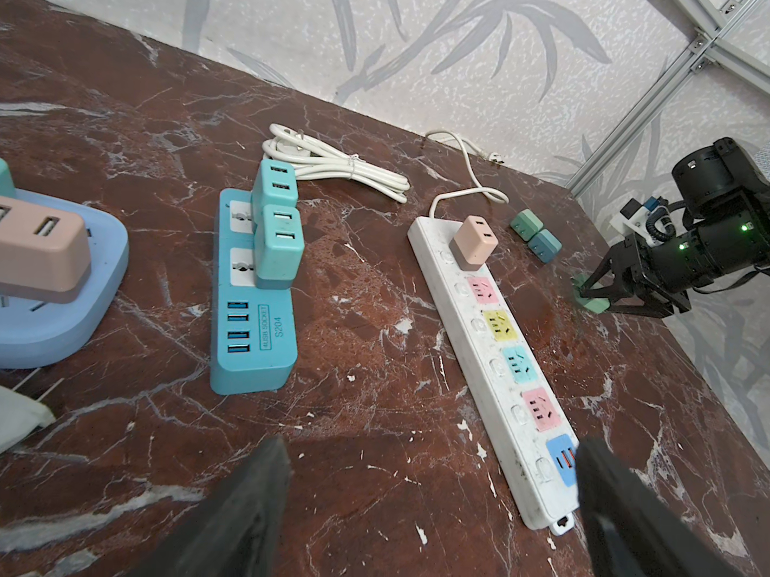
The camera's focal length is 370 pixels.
Ranking the objects by how close they appear to the image's bottom edge, closest first, does the plug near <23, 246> rank above the white power strip near <521, 413>?
No
To make the plug bump the white power strip near <521, 413> by a sideways shove, should the shove go rightward or leftward, as the camera sees it?
Rightward
If the teal power strip near <254, 325> is handed over to where the plug sits, which way does it travel in the image, right or left?
Left
